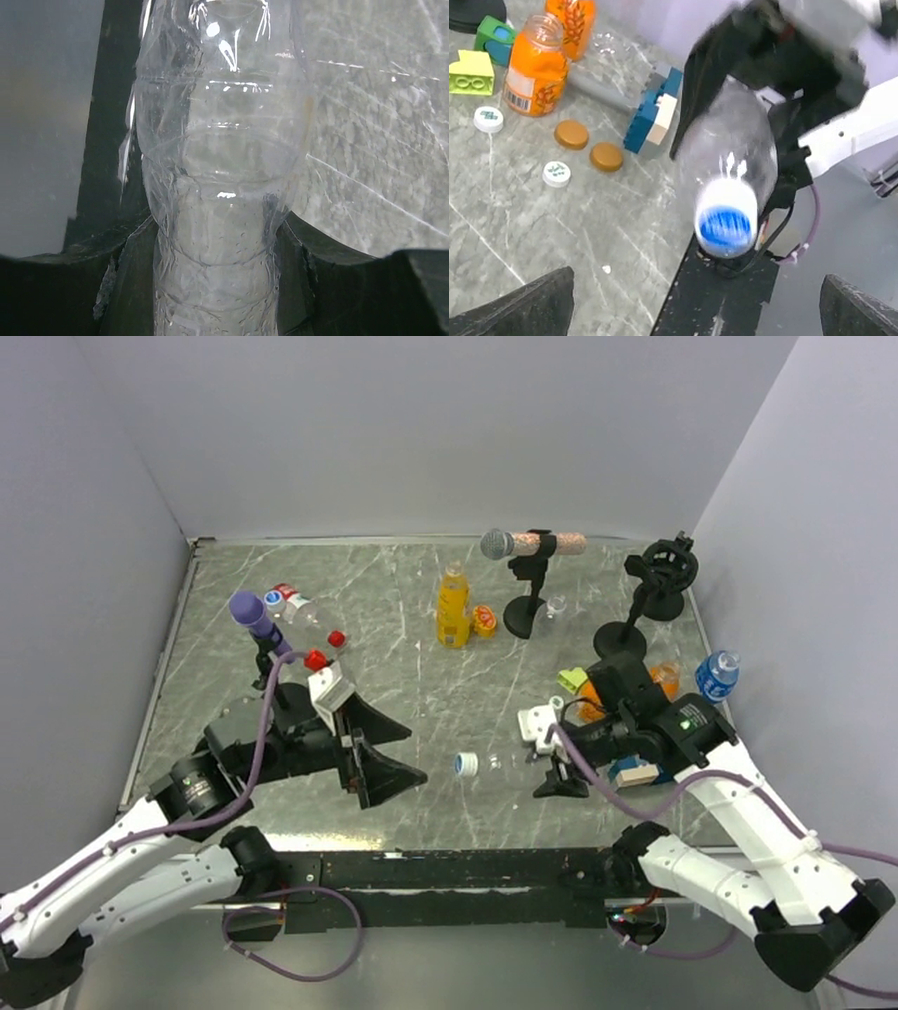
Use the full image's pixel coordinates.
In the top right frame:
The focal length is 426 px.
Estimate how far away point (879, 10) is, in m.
0.183
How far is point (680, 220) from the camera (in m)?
0.548
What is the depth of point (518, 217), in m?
0.446
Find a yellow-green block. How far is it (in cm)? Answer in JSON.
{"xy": [470, 74], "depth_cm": 47.2}
